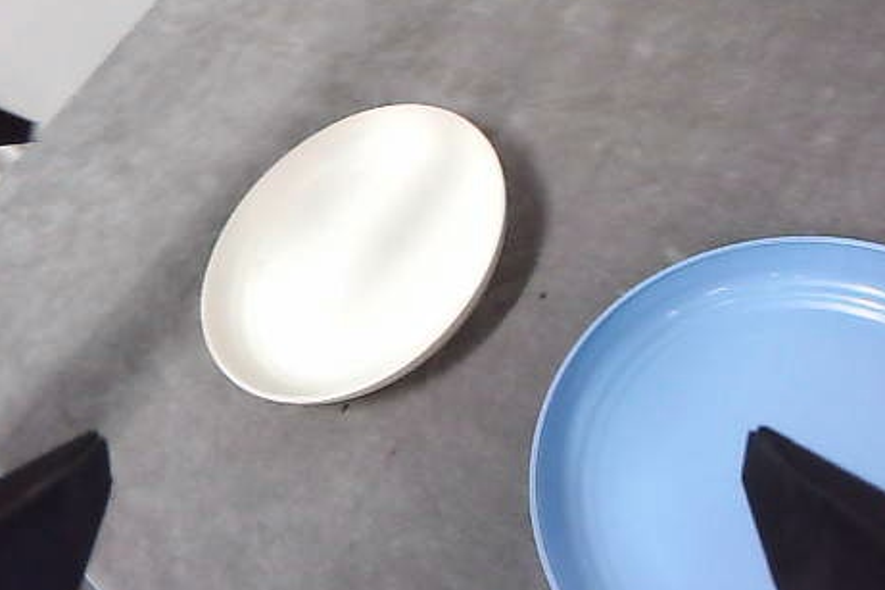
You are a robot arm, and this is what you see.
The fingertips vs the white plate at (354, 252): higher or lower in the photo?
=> lower
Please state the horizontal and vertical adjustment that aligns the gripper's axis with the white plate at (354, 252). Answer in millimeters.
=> left 43 millimetres, down 117 millimetres
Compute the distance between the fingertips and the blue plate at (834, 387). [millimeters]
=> 279 millimetres
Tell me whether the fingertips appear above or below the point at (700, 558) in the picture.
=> above
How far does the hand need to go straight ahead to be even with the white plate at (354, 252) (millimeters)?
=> 376 millimetres
